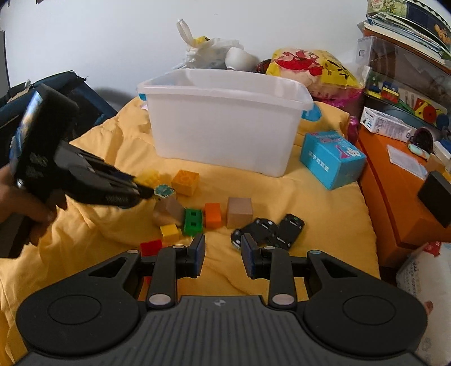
[request] Would turning the camera right swing it toward or away from the blue carton seen at (331, 158)? Format: JSON
[reply] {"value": "toward"}
[request] Suppose another picture is butted against this photo's left edge. Is the blue carton seen at (331, 158) nearer that shared border than the opposite edge? Format: JSON
[reply] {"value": "no"}
[request] If someone claimed the white plastic bin seen at (225, 127) is smaller than the green brick seen at (193, 221), would they be in error? Format: JSON
[reply] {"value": "yes"}
